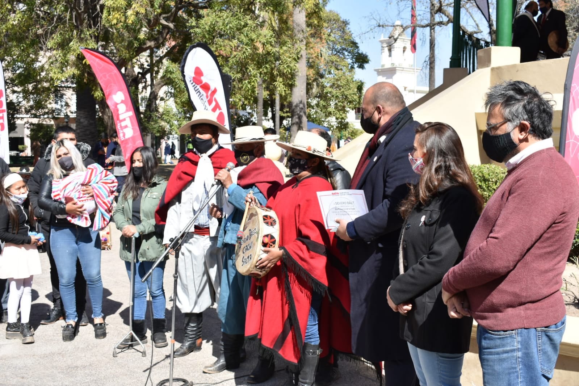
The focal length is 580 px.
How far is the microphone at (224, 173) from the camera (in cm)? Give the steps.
Edges: (228, 163), (228, 187)
Physical span parallel to the image plane ≈ 20.2 cm
Span in the image = 187 − 163 = 24 px
Distance from the camera = focal length × physical span / span in the image = 580 × 20.2 / 24 = 488.2 cm
